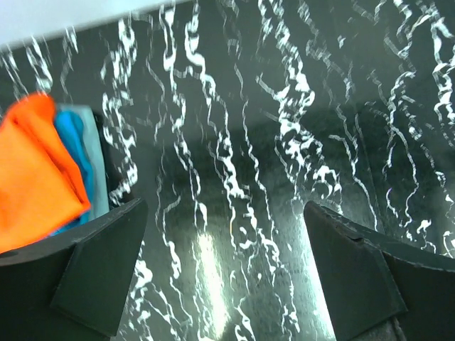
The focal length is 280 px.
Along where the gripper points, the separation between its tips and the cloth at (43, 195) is 11.8 centimeters.
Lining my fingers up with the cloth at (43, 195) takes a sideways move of 23.1 centimeters left.
